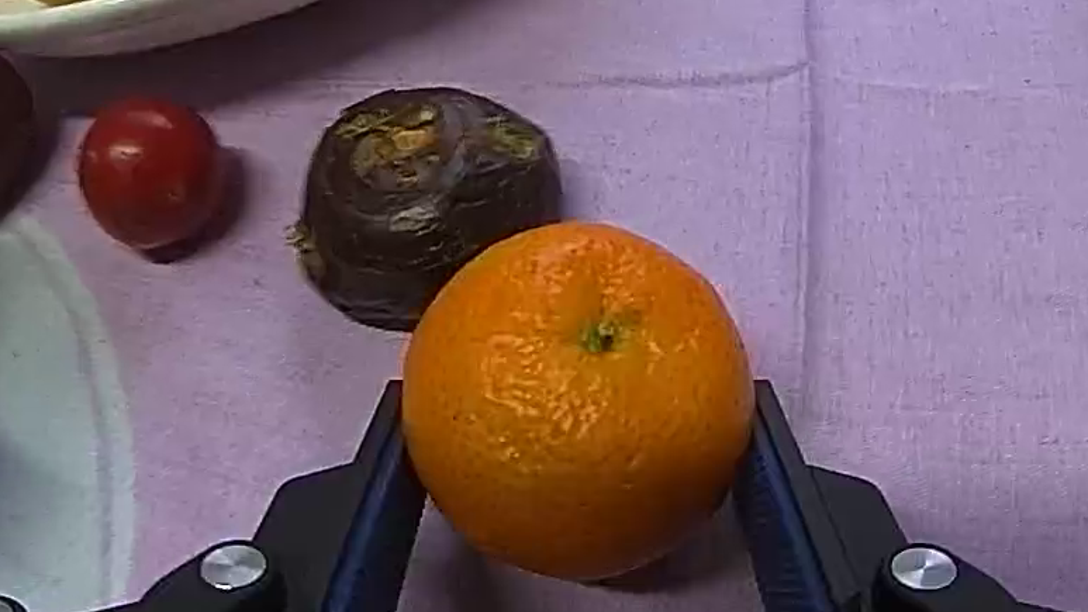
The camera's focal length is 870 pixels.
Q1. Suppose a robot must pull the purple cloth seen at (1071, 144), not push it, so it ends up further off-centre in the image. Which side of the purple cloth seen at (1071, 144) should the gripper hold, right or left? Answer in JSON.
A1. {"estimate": "right"}

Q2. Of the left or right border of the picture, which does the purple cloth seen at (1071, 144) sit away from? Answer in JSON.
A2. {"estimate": "left"}

